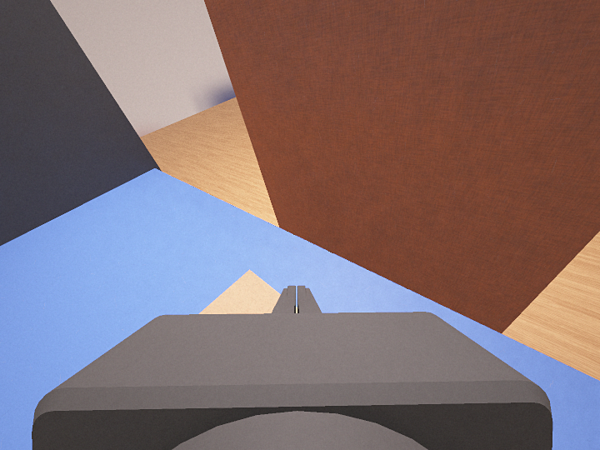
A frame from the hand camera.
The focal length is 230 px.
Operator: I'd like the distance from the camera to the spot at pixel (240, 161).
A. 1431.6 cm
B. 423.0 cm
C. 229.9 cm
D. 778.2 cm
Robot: C.
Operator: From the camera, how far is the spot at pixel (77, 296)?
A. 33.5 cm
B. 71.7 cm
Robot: A.
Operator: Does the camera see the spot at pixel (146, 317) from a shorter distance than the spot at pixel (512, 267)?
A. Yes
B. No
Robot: A.
